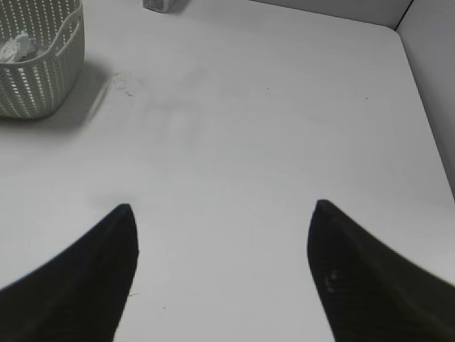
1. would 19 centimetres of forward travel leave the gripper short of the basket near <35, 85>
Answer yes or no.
Yes.
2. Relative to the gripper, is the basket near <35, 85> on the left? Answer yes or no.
Yes.
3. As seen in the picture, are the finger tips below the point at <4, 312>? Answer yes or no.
No.
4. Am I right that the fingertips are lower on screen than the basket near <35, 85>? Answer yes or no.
Yes.
